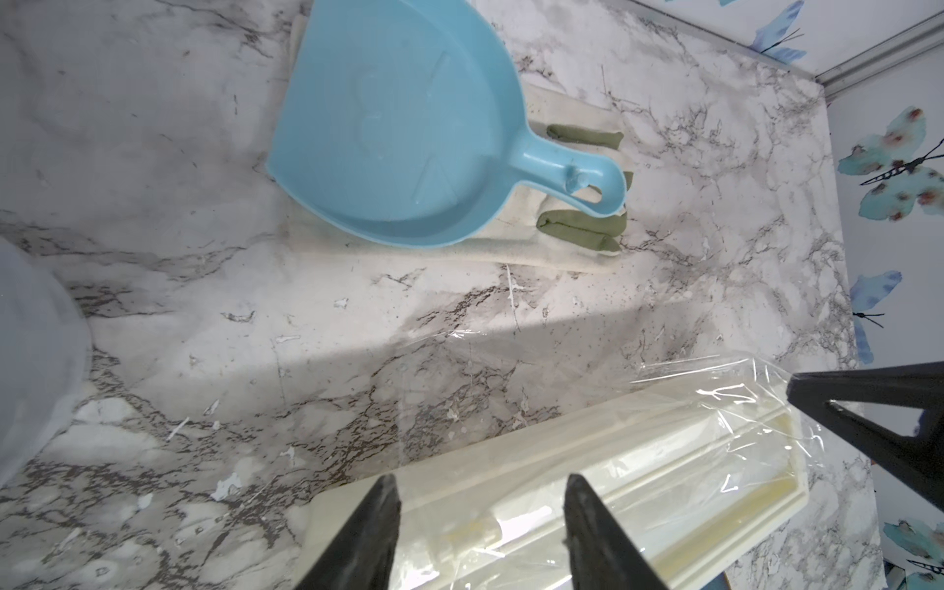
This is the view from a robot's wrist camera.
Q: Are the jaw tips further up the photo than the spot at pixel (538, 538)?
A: yes
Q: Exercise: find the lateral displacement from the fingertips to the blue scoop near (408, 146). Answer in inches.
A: left 1.6 inches
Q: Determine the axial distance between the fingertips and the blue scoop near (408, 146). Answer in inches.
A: ~6.2 inches
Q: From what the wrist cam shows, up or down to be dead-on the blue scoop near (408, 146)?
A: up
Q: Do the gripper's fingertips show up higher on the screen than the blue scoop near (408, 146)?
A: no
